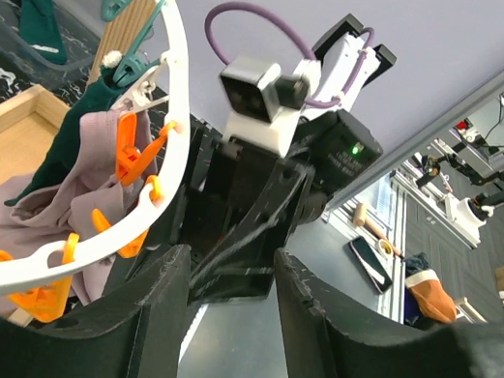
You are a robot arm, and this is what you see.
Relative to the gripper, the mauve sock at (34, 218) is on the left.
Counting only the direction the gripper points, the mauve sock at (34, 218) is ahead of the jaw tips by 7.7 inches.
